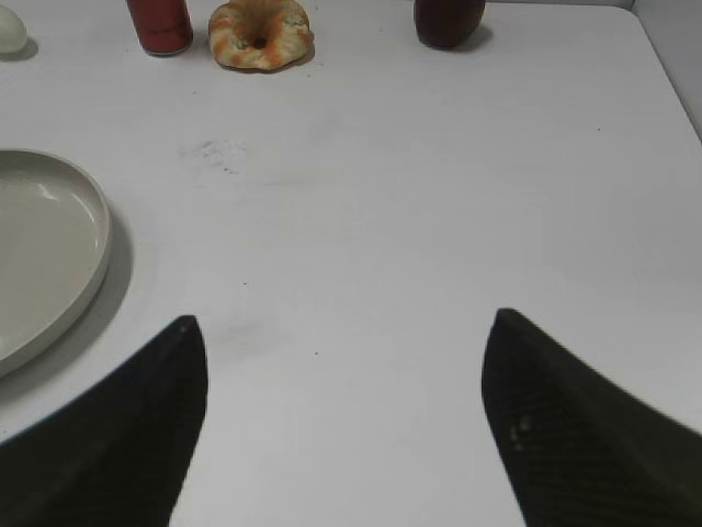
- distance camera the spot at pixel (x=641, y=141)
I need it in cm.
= 40.4
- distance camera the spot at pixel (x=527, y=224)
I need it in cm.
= 36.2
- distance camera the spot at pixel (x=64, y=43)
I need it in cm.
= 51.1
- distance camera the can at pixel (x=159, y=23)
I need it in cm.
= 46.8
